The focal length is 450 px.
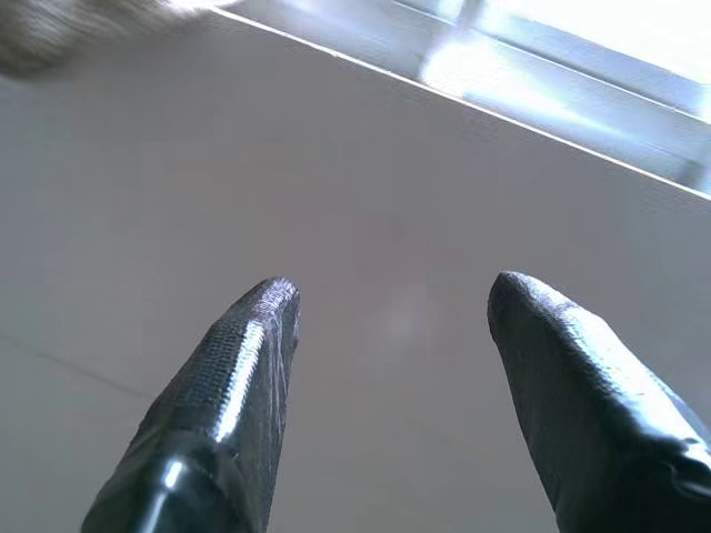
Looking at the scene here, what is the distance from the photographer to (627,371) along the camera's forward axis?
0.207ft

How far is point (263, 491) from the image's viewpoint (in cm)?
6.7

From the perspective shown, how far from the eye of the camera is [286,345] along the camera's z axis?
85 millimetres

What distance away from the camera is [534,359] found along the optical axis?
0.08 meters

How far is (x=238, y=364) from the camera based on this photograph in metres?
0.07

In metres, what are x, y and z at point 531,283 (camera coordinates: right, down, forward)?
(0.035, 0.005, 0.091)

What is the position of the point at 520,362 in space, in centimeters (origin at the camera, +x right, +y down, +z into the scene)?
(3.1, 2.0, 8.7)

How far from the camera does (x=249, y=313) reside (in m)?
0.08

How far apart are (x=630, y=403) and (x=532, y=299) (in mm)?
27

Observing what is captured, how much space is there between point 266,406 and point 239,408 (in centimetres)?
1.0

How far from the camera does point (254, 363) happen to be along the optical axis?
2.62 inches

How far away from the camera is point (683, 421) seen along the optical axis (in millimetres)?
58

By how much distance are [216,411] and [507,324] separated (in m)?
0.06

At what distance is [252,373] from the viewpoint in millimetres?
65

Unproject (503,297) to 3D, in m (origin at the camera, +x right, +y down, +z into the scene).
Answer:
(0.031, 0.008, 0.096)

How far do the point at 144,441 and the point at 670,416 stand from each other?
0.222 ft
